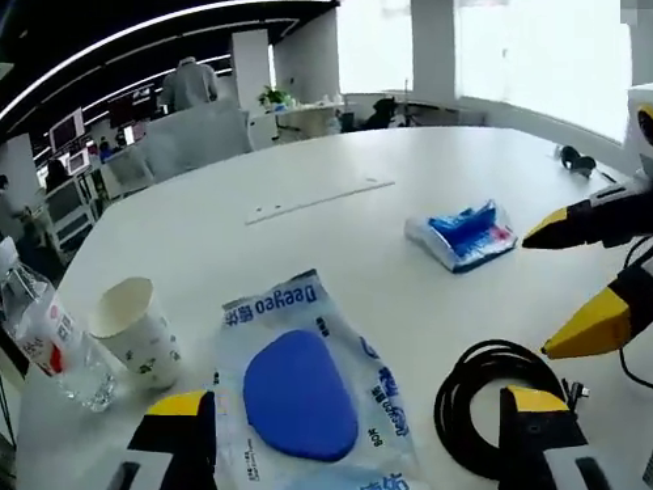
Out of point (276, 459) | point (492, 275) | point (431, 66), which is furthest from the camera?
point (431, 66)

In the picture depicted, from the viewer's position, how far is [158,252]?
15.76 inches

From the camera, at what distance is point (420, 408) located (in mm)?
163

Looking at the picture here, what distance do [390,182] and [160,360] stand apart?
49.0 cm

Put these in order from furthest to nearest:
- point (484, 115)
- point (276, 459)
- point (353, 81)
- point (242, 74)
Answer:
1. point (242, 74)
2. point (353, 81)
3. point (484, 115)
4. point (276, 459)

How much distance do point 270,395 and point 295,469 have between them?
0.191 ft

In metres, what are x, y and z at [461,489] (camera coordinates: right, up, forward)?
(0.081, -0.148, 0.105)

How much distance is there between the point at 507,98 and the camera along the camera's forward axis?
6.123ft

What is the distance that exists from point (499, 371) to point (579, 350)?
0.353 ft

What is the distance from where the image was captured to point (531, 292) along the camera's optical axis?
240 mm

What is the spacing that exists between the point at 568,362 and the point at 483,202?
338 millimetres

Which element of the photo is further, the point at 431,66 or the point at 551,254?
the point at 431,66

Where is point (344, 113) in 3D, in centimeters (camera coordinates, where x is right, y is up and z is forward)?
(16.0, 131.4, 254.0)

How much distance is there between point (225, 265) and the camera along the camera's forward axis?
1.125ft

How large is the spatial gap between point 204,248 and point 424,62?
10.358ft

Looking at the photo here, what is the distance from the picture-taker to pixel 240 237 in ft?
1.31

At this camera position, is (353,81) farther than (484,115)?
Yes

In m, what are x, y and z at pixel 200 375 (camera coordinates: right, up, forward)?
(-0.112, -0.109, 0.203)

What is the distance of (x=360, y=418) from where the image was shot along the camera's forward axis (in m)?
0.16

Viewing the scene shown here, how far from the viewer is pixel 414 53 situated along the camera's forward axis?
251.5 cm

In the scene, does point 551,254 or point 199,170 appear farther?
point 199,170

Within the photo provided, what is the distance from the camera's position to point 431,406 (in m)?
0.16

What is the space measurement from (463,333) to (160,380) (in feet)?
0.88
